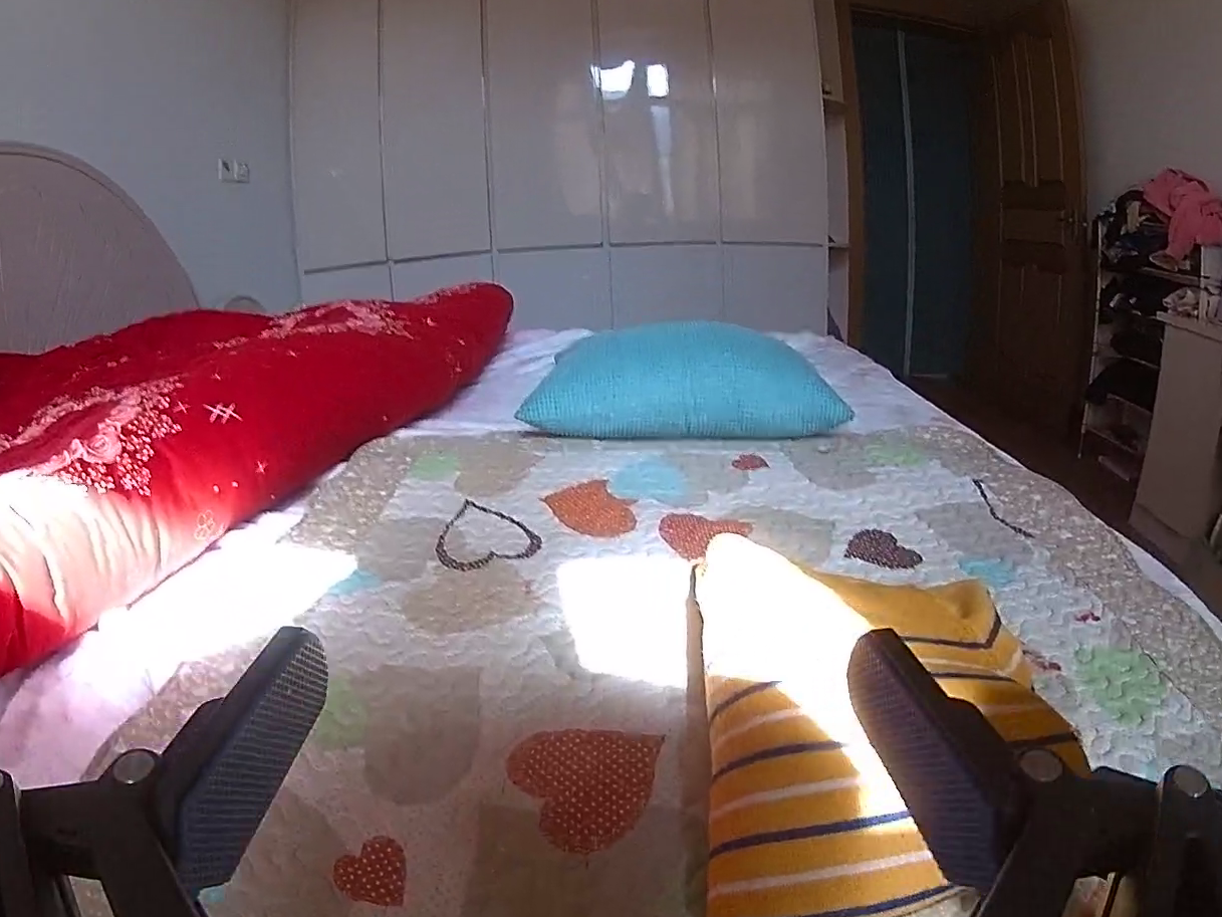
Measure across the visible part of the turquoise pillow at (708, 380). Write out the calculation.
True span ≈ 38.4 cm
Edges: (540, 380), (825, 380)
Span in pixels = 825 - 540 = 285 px
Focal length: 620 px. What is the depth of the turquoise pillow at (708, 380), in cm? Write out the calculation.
Distance from the camera = focal length × true span / span in pixels = 620 × 38.4 / 285 = 83.5 cm
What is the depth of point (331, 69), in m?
2.050
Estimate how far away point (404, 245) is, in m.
2.313
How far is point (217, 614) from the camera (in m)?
0.466
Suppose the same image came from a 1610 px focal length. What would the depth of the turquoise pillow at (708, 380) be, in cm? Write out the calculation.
Distance from the camera = focal length × true span / span in pixels = 1610 × 38.4 / 285 = 216.9 cm
